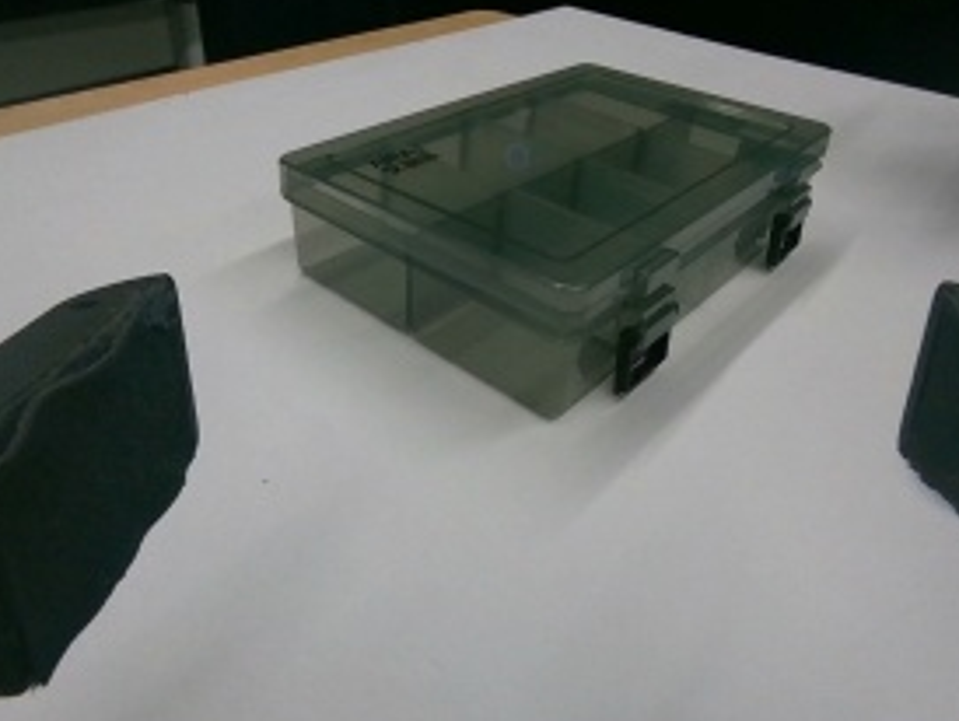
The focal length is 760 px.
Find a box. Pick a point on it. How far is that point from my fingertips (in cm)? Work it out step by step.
Where the fingertips would meet: at (561, 353), depth ≈ 11.2 cm
Box: at (533, 218), depth ≈ 25.0 cm
Ahead = object depth - fingertip depth = 25.0 - 11.2 = 13.8 cm
Right of the fingertips ≈ 0.3 cm
Down from the fingertips ≈ -4.2 cm
Straight-line distance = sqrt(ahead^2 + right^2 + down^2) = sqrt(13.8^2 + 0.3^2 + (-4.2)^2) = 14.4 cm
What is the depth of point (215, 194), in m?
0.349
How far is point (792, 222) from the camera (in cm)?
31.4
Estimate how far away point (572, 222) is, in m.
0.248
